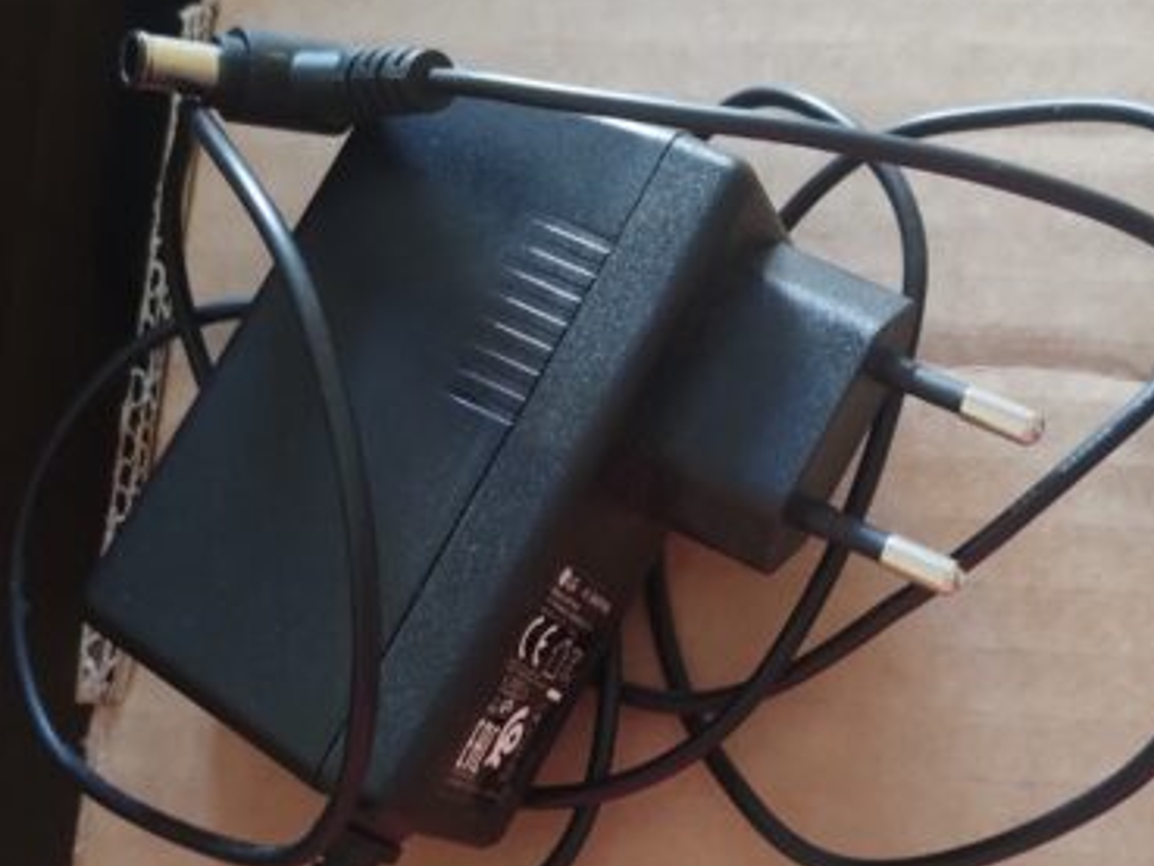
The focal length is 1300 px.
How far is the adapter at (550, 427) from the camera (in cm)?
15.1
